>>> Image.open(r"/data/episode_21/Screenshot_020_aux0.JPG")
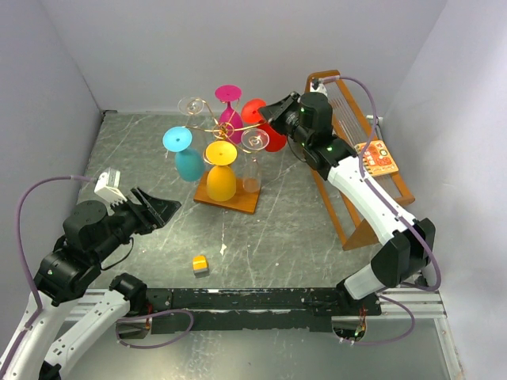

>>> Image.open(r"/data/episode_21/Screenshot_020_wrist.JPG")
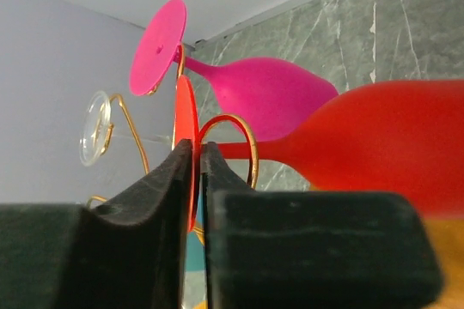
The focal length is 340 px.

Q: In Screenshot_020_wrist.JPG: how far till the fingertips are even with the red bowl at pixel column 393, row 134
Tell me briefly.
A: 1.3 cm from the fingertips.
